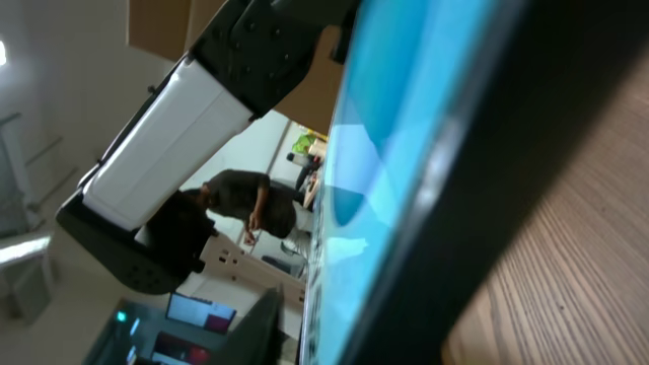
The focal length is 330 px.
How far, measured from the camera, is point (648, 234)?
27.3cm

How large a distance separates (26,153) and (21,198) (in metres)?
0.371

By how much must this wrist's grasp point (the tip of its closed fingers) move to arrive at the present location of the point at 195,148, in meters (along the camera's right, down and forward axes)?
(-0.092, -0.059, 0.144)

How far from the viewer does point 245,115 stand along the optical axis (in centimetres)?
22.0

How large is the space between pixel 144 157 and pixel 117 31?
101.43 inches

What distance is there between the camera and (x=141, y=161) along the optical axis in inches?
9.82

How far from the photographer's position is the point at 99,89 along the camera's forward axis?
244.2cm

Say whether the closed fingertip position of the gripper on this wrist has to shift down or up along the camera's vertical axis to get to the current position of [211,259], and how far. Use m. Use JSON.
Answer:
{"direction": "down", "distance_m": 0.045}

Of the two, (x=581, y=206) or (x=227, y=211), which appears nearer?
(x=581, y=206)

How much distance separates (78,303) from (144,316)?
0.674 metres

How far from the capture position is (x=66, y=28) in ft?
7.354

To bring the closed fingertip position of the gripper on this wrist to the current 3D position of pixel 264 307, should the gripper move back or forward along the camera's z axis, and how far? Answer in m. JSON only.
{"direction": "back", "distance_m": 0.019}

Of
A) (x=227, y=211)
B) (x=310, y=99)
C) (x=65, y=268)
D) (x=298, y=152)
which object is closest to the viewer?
(x=310, y=99)

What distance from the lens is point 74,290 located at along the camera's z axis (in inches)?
133.28

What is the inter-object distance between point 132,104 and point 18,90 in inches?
32.20

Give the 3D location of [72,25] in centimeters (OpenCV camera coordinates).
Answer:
(-170.9, -107.0, 223.5)

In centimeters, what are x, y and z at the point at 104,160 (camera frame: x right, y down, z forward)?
(-17.2, -1.7, 25.9)

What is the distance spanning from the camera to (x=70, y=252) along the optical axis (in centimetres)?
312.0

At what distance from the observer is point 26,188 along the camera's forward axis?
271.0 cm

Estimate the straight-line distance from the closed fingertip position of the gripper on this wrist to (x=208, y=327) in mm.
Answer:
1886

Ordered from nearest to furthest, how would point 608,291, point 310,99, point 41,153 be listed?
point 608,291 < point 310,99 < point 41,153

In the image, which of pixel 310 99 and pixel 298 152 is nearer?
pixel 310 99

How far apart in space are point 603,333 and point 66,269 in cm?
415.8

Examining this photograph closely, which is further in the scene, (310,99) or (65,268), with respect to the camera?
(65,268)

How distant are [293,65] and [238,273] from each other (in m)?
0.237

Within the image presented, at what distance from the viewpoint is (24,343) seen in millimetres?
3060

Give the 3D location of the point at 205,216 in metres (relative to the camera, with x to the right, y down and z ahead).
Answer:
(-0.126, 0.038, 0.356)
